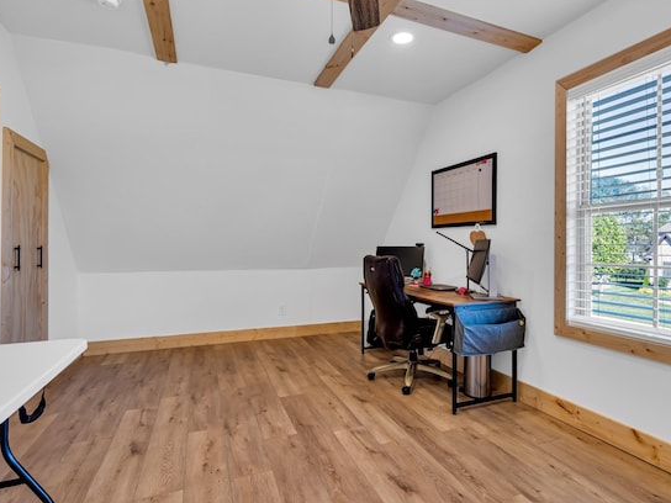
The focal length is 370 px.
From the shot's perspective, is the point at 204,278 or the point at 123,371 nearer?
the point at 123,371

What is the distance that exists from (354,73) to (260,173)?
133 cm

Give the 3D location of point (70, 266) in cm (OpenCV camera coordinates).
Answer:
(-262, 15, 388)

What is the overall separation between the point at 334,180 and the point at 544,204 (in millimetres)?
2139

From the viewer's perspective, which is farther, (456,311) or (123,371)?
(123,371)

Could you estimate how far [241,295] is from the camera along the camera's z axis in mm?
4545

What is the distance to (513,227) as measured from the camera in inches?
109

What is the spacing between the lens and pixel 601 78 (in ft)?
7.01

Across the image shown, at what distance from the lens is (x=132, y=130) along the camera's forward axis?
323 centimetres

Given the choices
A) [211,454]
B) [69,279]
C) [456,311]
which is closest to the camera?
[211,454]

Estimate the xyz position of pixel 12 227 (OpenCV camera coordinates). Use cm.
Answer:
(-220, -16, 270)

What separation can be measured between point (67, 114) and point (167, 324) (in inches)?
89.0

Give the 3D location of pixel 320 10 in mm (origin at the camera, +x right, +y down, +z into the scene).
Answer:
(-86, -1420, 2226)

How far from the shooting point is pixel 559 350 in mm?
2383

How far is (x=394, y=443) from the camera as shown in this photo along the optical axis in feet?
6.93

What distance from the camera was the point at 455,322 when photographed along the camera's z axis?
2442mm

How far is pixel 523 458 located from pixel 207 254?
3535 mm

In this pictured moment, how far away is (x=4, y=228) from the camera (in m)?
2.56

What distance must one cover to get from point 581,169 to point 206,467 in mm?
2780

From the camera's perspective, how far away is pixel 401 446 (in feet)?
6.81

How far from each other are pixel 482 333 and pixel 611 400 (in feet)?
2.55

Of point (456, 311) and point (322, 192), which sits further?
point (322, 192)

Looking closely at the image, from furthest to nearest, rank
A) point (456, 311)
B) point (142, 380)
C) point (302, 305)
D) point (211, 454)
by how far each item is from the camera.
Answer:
point (302, 305), point (142, 380), point (456, 311), point (211, 454)
